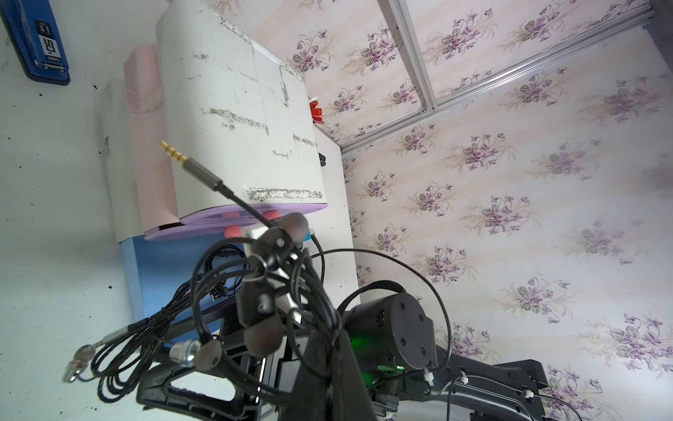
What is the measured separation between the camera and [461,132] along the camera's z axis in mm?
852

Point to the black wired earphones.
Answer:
[262,336]

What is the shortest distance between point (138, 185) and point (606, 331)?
1.009 meters

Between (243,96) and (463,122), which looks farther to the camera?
(463,122)

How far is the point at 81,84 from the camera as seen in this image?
0.318m

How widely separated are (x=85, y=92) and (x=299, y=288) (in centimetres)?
43.0

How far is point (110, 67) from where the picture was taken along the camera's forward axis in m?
0.352

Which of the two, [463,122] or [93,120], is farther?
[463,122]

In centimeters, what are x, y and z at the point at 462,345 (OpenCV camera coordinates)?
(40.7, 40.5, 73.8)

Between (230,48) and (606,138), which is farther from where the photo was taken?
(606,138)

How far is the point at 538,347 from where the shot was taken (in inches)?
25.45

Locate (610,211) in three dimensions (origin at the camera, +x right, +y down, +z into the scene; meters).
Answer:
(0.736, 0.008, 0.623)

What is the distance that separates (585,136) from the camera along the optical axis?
67.4cm

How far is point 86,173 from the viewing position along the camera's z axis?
0.988ft

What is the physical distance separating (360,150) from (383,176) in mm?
166

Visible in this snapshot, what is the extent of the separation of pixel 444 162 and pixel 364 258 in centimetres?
45.6

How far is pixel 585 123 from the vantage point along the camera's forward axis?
67.8cm

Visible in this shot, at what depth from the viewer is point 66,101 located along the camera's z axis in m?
0.301
